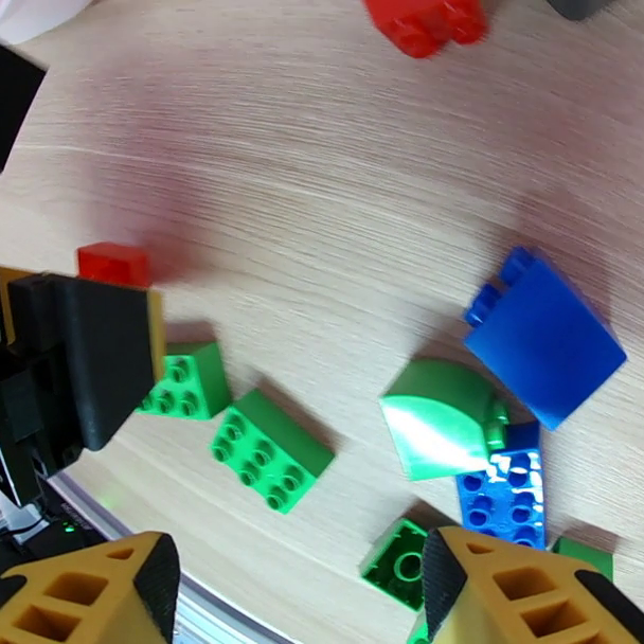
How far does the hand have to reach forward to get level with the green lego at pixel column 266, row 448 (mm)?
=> Around 81mm.
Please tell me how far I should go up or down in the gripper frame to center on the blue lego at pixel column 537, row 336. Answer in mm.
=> Up 37mm.
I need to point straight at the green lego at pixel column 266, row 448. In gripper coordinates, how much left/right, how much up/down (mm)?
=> Left 13mm / down 40mm.
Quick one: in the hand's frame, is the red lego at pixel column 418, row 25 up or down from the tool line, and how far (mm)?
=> Up 117mm.
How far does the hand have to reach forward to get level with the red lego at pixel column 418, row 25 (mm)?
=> Around 70mm.
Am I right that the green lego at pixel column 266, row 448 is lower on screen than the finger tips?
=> No.
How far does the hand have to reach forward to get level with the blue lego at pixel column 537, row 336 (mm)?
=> Around 34mm.
